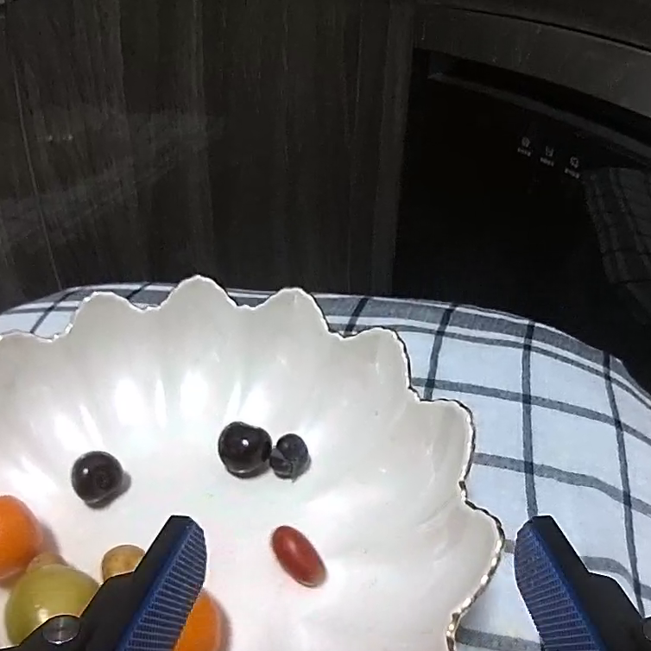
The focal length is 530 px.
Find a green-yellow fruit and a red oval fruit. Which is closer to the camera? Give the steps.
Green-yellow fruit: at (47, 590), depth ≈ 16.9 cm
Red oval fruit: at (297, 556), depth ≈ 22.5 cm
Compare the depths: 16.9 < 22.5
Closer: green-yellow fruit
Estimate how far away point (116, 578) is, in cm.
8.6
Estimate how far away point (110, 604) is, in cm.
7.8
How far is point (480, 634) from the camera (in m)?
0.22
